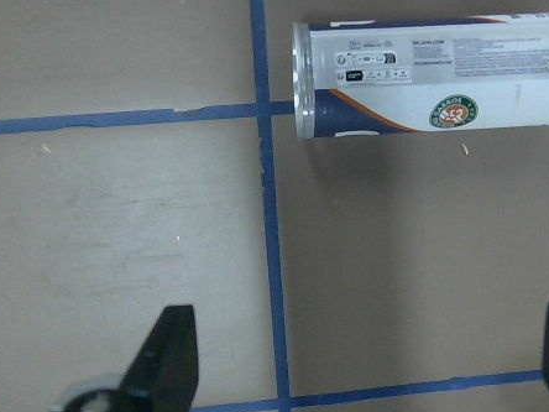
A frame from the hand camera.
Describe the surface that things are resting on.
It is a flat, grey-brown surface divided up by lines of blue tape.

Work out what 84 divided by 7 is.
84 divided by 7 is 12.

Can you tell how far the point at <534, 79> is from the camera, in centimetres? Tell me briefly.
Close to 31.2 centimeters.

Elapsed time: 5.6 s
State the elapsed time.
5.6 s

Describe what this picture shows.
A white and navy cylindrical can with an orange stripe and a round green-edged logo lies on its side on a grey-brown surface marked with blue tape, with dark gripper parts at the edges of the view.

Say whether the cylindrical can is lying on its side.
Yes, it is.

